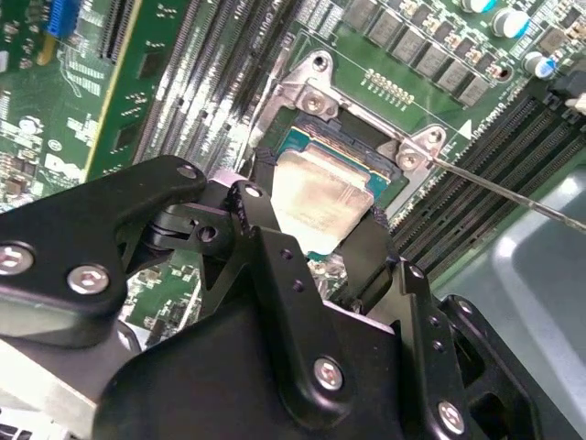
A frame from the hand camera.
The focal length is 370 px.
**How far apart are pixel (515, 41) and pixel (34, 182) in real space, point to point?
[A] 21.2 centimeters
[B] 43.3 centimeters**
A

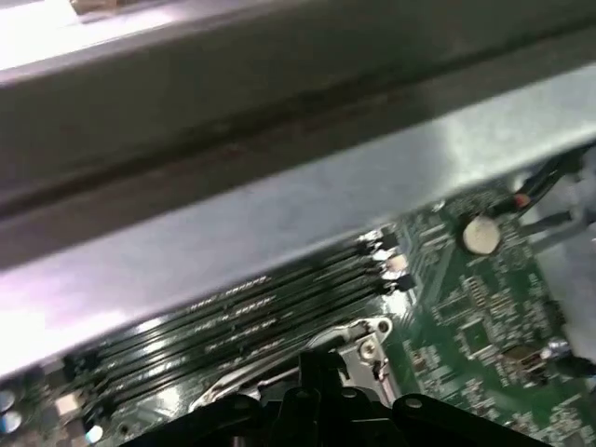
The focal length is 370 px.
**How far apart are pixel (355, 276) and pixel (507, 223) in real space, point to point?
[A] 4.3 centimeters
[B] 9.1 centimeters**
B

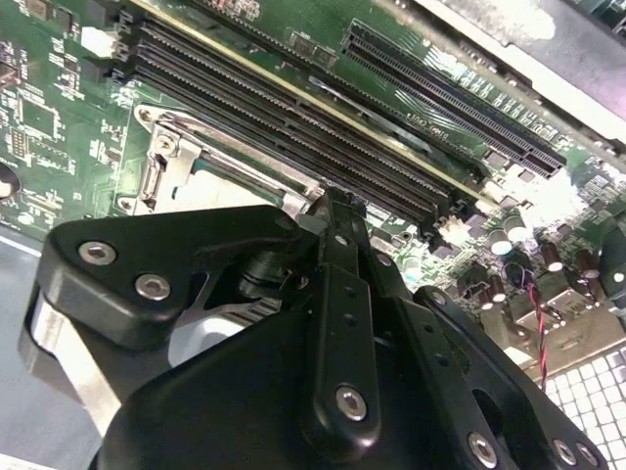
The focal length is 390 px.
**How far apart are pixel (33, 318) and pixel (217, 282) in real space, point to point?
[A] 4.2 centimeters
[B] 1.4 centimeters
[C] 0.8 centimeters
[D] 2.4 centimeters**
A

